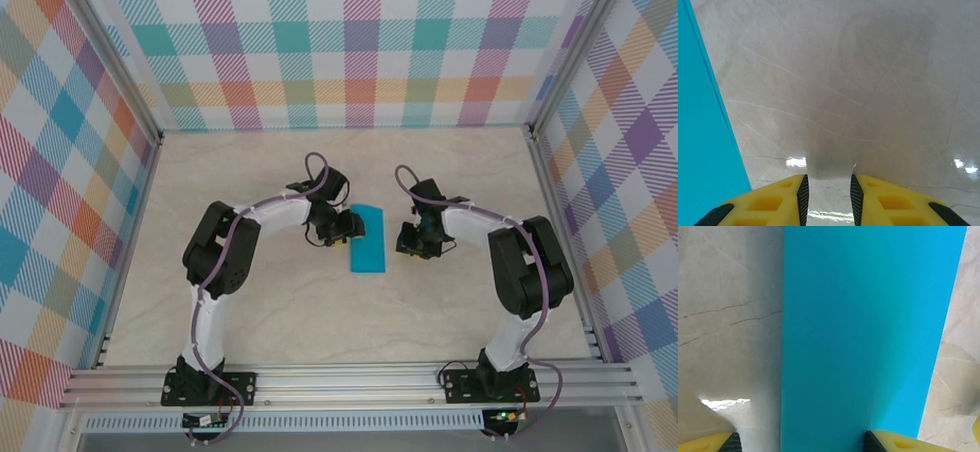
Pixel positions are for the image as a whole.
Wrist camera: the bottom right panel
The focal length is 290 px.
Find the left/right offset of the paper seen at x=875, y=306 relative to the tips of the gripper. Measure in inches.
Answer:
1.0 in to the right to line up with the paper seen at x=875, y=306.
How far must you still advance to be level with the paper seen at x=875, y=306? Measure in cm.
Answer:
About 2.4 cm, forward only.
